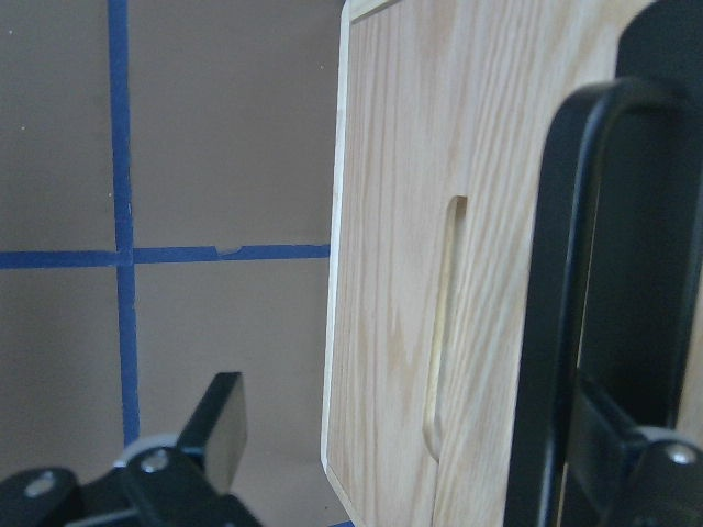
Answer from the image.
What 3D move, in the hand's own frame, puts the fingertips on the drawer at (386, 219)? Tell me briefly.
Looks like 0.0 centimetres left, 3.6 centimetres up and 13.3 centimetres forward.
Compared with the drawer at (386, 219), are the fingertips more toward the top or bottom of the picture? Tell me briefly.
The fingertips are closer to the bottom edge than the drawer at (386, 219).
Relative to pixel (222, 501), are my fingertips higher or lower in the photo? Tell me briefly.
In the photo, the fingertips appear higher than pixel (222, 501).
